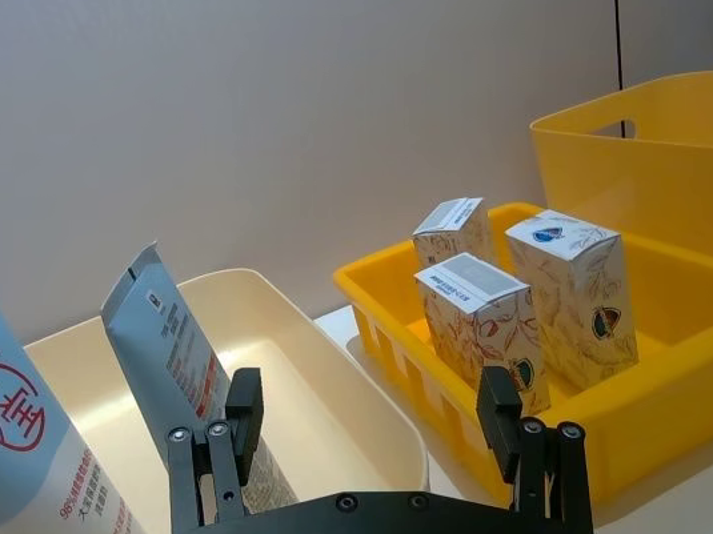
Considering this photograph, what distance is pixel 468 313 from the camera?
9.84 inches

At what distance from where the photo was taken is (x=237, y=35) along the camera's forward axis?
0.420 metres

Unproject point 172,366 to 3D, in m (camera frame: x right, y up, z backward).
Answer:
(-0.065, -0.036, -0.184)

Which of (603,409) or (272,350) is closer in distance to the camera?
(603,409)

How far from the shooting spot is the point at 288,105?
45.2cm

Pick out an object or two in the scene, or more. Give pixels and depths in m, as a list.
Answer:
- cartons (568, 298): 0.288 m

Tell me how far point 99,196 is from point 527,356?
1.130ft

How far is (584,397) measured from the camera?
0.222m

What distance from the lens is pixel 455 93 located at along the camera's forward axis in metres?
0.506

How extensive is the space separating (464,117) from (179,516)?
1.527 feet

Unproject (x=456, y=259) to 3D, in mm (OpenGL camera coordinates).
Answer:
(57, 4, -300)

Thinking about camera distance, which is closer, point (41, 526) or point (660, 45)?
point (41, 526)

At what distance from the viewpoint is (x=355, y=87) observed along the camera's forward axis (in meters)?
0.468

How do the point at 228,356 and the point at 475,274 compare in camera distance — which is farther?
the point at 228,356

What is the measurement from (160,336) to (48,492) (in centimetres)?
7.7

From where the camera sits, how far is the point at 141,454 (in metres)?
0.380

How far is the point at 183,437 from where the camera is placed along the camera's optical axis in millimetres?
149

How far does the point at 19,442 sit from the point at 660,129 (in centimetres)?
61.5
